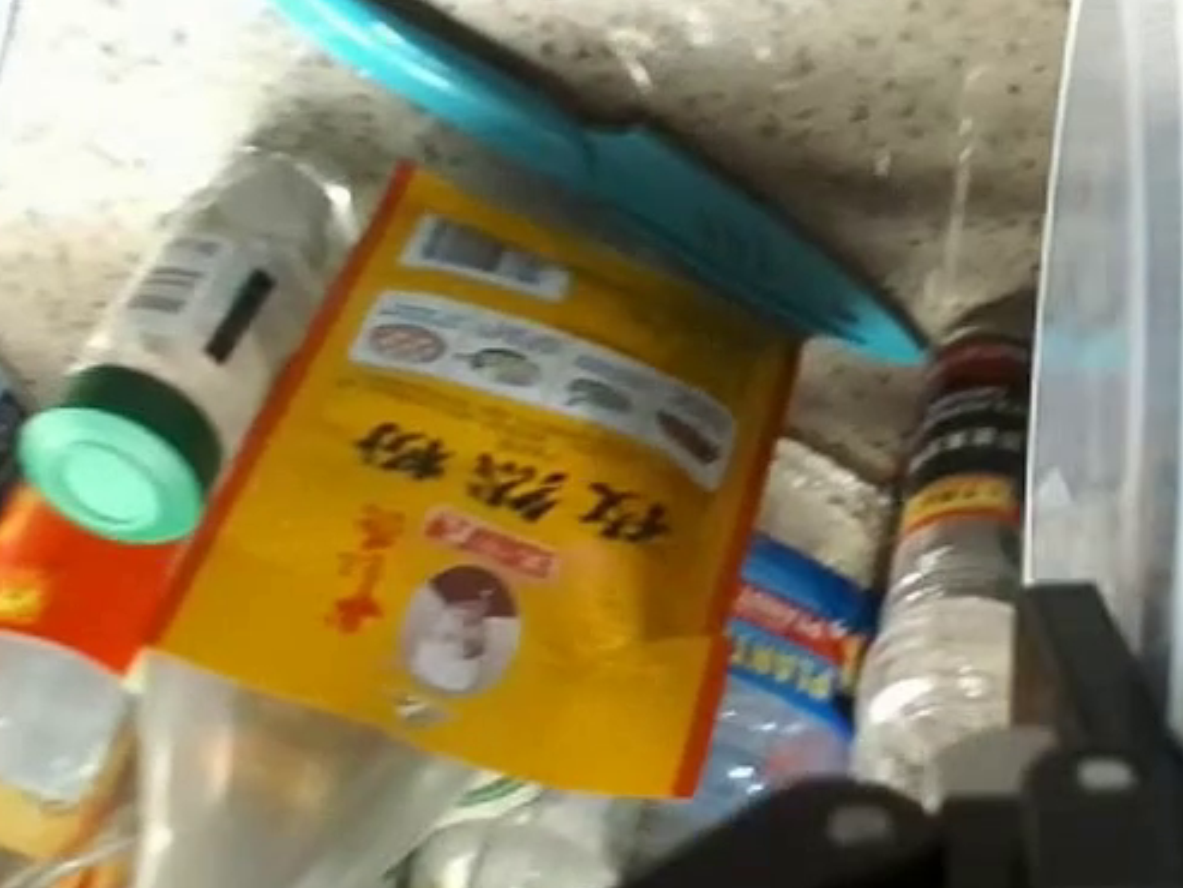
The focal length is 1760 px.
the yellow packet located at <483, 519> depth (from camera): 0.403 metres
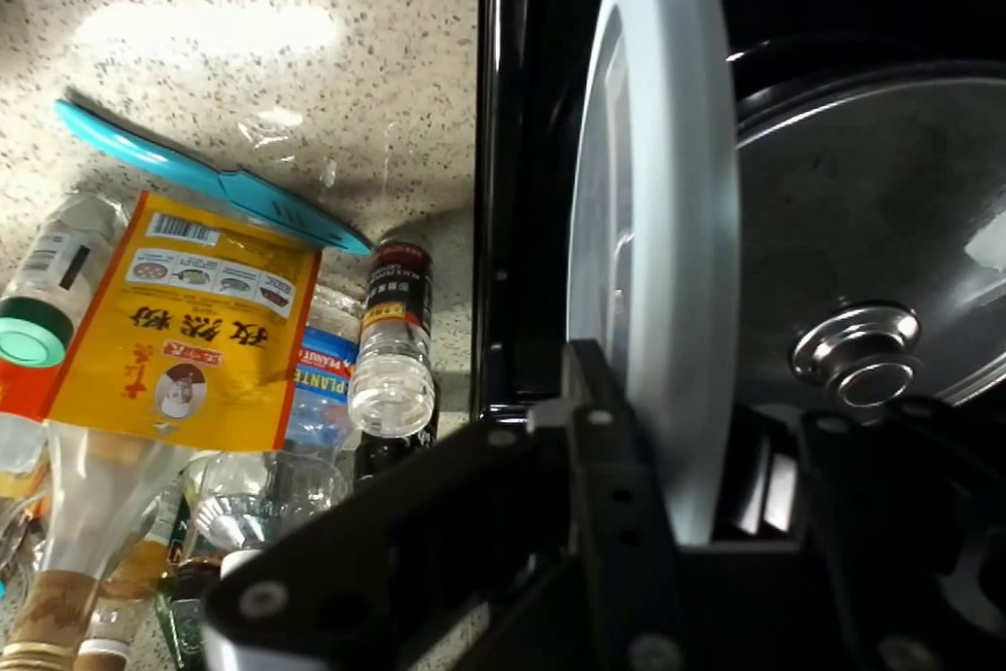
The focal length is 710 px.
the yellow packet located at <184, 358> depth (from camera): 0.395 metres
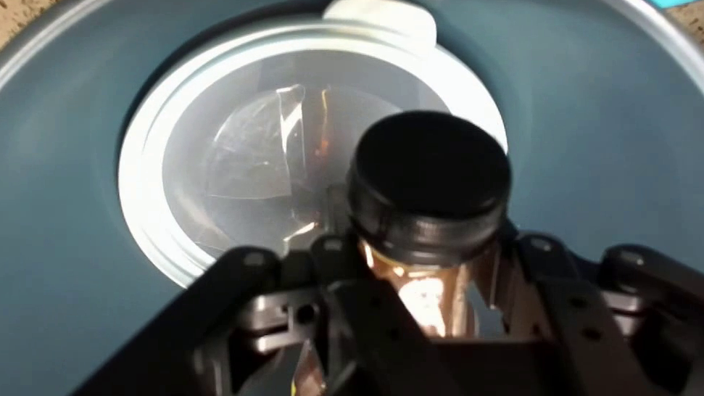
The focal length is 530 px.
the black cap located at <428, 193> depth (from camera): 0.128 metres
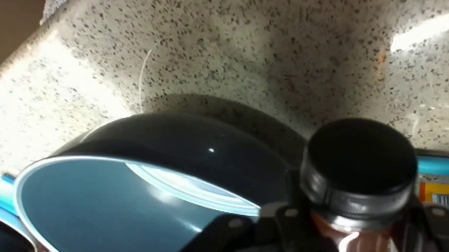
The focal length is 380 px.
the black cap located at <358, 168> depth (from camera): 0.133 metres
